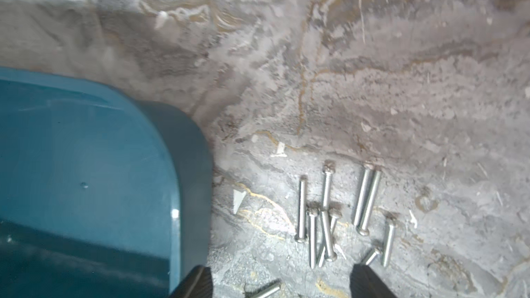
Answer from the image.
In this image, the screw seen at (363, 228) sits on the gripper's right.
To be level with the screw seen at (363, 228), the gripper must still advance 0.058 m.
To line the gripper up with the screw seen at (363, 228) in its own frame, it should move 0.052 m right and 0.032 m down.
